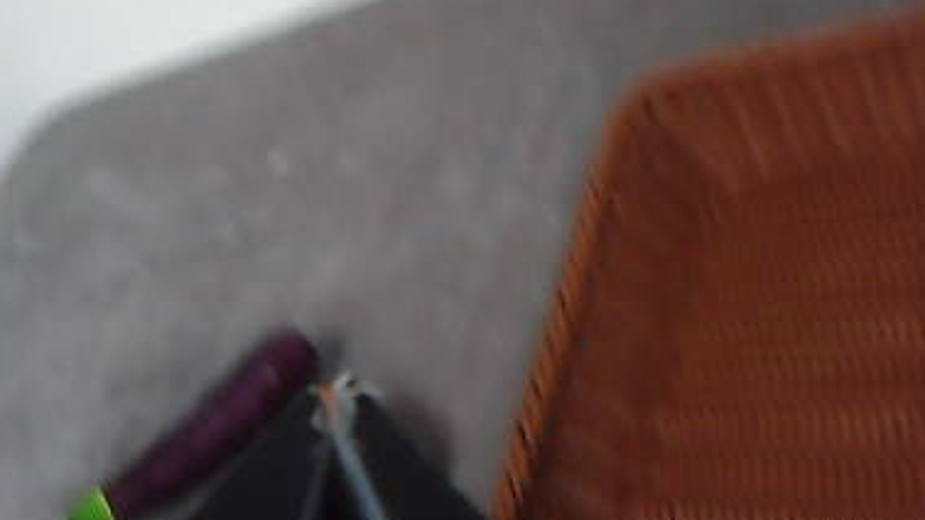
approach-axis distance from fingertips to the basket located at (842, 354) (metres):
0.26
L/R offset from the gripper to the basket located at (842, 354) (metres):
0.19 to the right
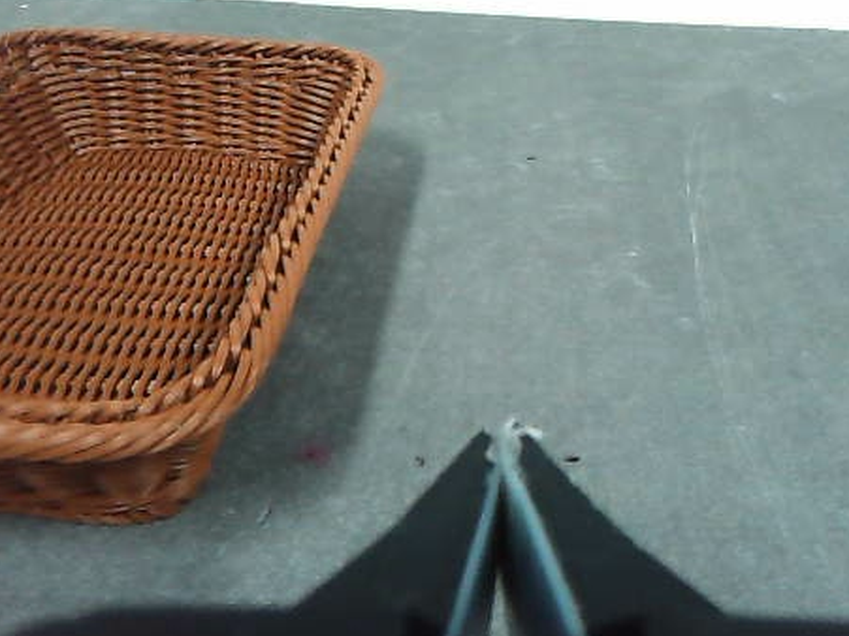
approach-axis distance from fingertips to the basket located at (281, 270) (metres):
0.14
L/R offset from the gripper to the basket (metres):
0.07 to the left
